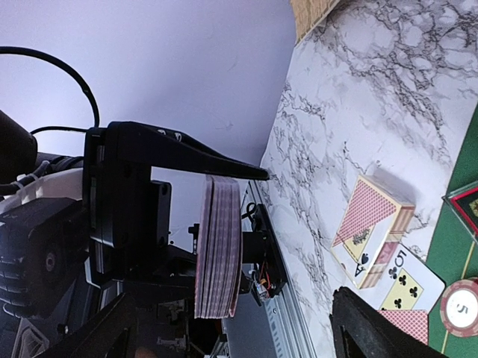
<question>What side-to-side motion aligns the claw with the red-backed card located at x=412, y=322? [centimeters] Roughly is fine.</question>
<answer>I need to move sideways to line up with the red-backed card located at x=412, y=322, and the move is 14 cm to the right.</answer>
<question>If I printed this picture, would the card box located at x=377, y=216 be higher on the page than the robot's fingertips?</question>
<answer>Yes.</answer>
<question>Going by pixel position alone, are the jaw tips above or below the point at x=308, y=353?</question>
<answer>The jaw tips appear above the point at x=308, y=353 in the camera image.</answer>
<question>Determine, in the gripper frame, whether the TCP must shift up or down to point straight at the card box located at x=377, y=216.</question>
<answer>In gripper coordinates, the vertical direction toward the card box located at x=377, y=216 is down.</answer>
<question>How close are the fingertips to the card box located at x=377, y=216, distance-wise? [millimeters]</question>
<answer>From the end effector fingertips to the card box located at x=377, y=216 it is 160 mm.</answer>
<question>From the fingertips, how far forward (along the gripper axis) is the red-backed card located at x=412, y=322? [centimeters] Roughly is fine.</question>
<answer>Measured along the approach axis, the fingertips are short of the red-backed card located at x=412, y=322 by 2 cm.</answer>
